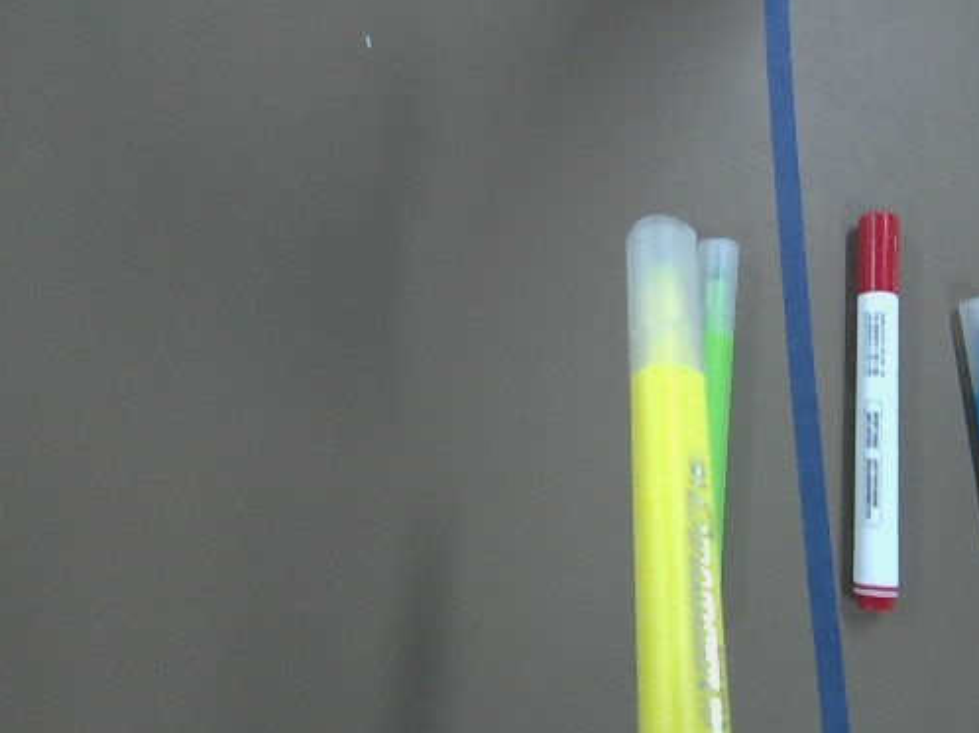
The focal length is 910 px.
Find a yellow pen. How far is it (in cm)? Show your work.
Position in the image: (685, 698)
Opposite edges: (635, 519), (712, 515)
Apparent size = sqrt((712 - 635)^2 + (519 - 515)^2) = 77 px
True size: about 1.4 cm
Depth = focal length * true size / apparent size = 910 * 1.4 / 77 = 16.5 cm
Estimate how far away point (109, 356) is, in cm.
32.5
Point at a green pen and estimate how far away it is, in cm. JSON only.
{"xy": [718, 252], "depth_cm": 34.0}
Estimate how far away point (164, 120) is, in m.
0.34
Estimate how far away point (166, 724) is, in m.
0.31
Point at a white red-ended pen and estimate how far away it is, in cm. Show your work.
Position in the image: (875, 498)
Opposite edges: (875, 610), (878, 213)
Apparent size = sqrt((878 - 875)^2 + (610 - 213)^2) = 397 px
True size: about 14.7 cm
Depth = focal length * true size / apparent size = 910 * 14.7 / 397 = 33.7 cm
